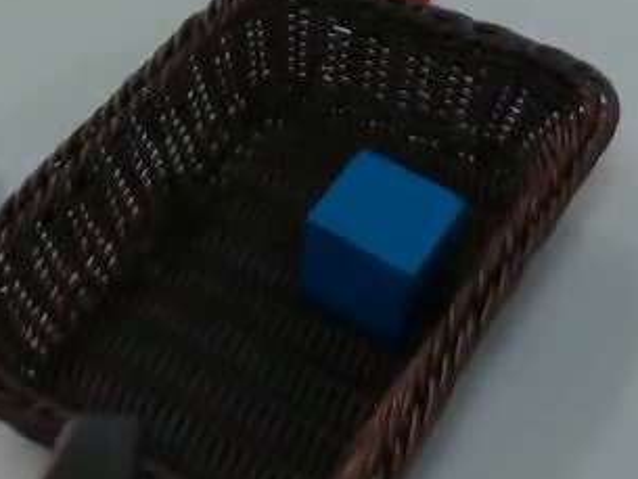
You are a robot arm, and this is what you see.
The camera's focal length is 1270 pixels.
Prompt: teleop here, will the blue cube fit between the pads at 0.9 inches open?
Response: no

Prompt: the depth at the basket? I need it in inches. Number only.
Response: 21.8

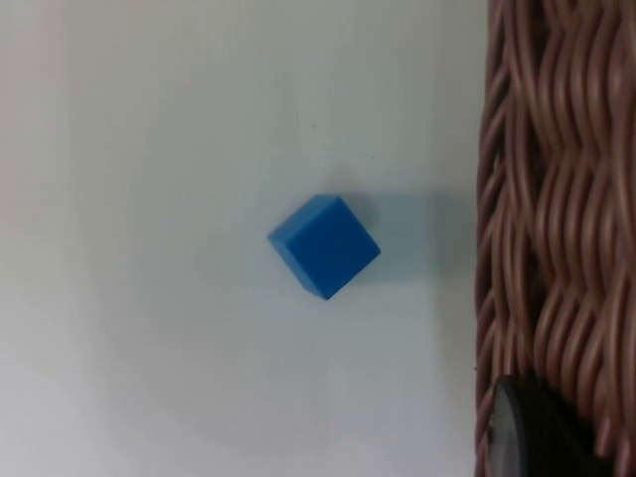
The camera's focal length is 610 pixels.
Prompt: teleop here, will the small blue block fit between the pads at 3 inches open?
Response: yes

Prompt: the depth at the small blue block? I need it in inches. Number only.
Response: 9.5

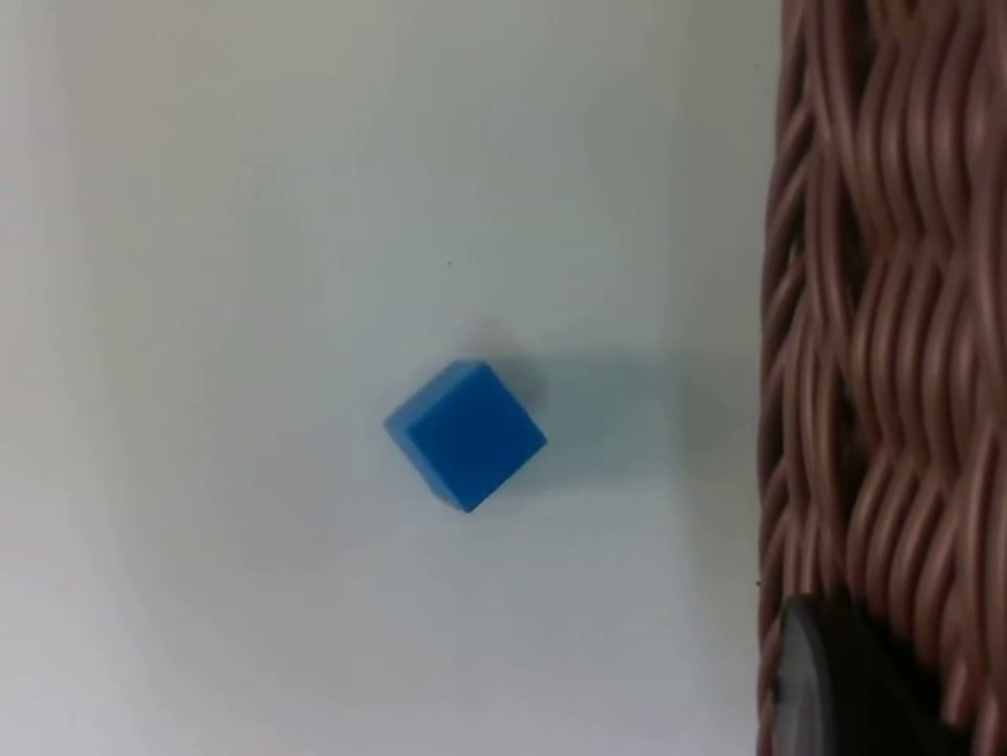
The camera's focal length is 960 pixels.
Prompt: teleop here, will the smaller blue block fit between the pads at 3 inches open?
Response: yes

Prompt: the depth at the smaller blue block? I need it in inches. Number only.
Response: 10.4

